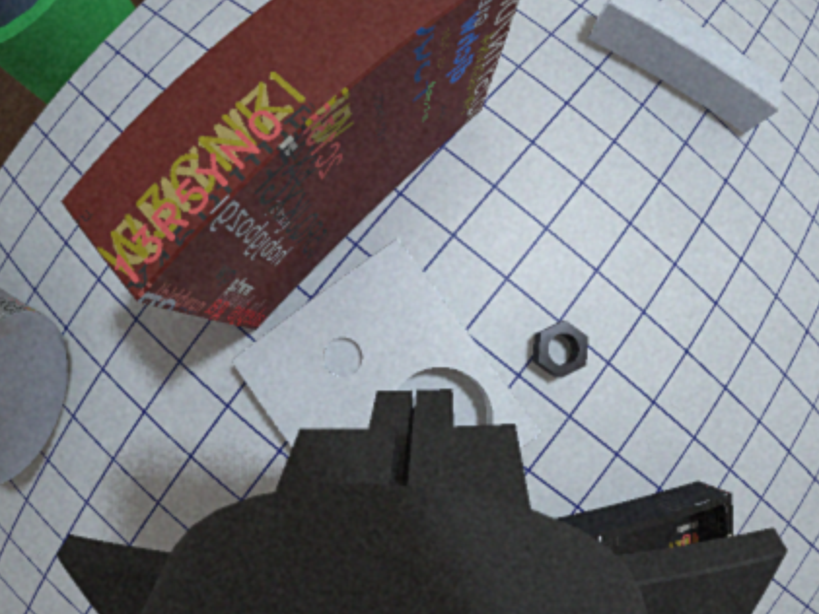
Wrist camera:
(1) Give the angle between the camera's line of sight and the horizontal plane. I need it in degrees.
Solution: 84 degrees
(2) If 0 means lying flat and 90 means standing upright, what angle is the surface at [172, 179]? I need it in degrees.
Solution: 0 degrees
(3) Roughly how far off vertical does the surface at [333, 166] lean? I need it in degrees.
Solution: 0 degrees
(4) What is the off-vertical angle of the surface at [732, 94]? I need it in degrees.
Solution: 0 degrees
